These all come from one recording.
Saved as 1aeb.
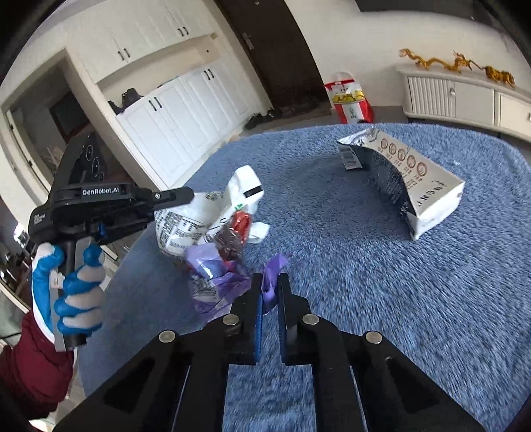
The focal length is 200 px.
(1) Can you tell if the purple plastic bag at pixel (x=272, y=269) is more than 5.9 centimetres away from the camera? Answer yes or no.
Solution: Yes
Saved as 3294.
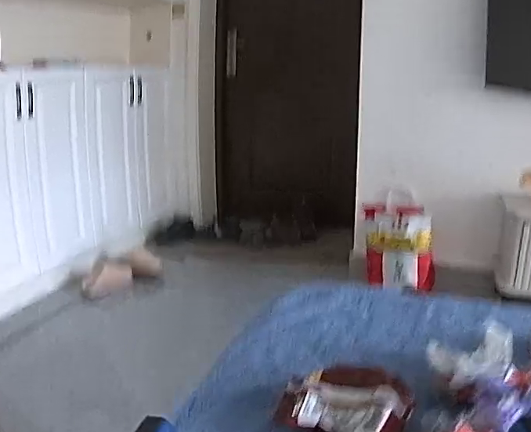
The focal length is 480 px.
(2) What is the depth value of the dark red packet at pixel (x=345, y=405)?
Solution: 38.3 centimetres
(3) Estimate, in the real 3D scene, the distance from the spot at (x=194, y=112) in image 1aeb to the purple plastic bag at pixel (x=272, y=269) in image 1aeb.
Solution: 205.4 centimetres
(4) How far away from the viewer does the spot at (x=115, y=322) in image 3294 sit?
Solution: 166.1 centimetres
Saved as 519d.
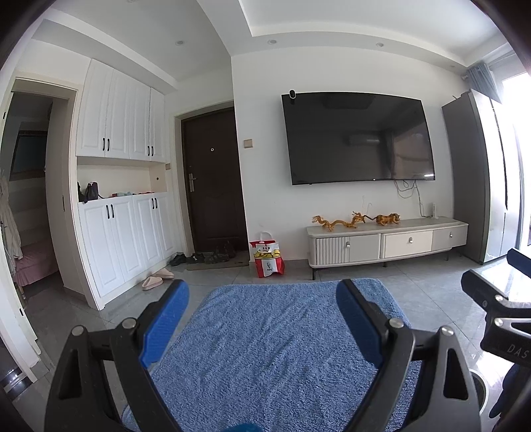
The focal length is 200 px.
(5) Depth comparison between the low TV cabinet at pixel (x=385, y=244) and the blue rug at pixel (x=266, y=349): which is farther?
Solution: The low TV cabinet
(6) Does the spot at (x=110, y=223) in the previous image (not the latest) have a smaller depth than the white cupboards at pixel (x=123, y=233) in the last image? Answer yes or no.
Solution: No
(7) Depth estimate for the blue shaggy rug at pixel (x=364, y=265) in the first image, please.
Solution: 13.6 centimetres
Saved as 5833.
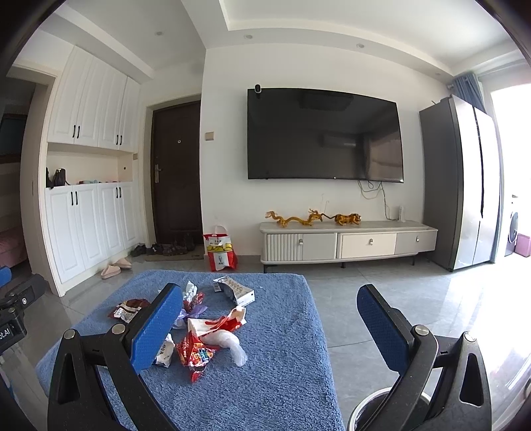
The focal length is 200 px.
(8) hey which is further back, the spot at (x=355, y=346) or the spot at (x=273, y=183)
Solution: The spot at (x=273, y=183)
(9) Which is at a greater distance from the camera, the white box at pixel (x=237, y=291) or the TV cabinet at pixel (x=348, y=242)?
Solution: The TV cabinet
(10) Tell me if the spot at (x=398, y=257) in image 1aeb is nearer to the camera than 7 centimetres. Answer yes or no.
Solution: No
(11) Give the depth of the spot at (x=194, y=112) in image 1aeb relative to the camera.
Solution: 167.5 centimetres
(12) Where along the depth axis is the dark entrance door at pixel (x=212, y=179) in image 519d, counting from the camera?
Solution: 263.3 centimetres
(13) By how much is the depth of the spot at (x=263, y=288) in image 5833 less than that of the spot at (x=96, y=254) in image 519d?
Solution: 73.7 centimetres
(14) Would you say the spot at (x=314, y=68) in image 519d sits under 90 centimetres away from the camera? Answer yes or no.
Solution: No
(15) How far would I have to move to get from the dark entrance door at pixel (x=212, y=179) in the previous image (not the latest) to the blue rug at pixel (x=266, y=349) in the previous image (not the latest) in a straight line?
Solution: 249.3 centimetres
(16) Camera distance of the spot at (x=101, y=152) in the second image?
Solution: 216.9 centimetres
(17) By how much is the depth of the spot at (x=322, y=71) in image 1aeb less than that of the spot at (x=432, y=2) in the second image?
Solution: 47.5 centimetres
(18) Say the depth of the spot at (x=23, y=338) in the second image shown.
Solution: 154.7 centimetres
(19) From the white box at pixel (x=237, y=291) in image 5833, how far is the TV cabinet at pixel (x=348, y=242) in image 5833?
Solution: 136.9 centimetres
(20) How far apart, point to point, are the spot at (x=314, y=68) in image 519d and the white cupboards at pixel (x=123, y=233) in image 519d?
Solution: 255.0 centimetres
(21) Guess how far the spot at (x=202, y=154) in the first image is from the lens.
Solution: 186.2 centimetres
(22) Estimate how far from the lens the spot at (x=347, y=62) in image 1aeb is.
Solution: 100.8 centimetres
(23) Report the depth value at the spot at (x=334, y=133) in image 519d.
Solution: 164.9 centimetres
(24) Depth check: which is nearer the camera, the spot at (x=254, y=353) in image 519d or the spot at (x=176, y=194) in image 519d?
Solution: The spot at (x=254, y=353) in image 519d
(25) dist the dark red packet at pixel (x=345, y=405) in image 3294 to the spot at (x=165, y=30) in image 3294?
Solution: 258.0 centimetres
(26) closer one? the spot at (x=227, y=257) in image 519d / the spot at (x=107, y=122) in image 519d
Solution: The spot at (x=107, y=122) in image 519d
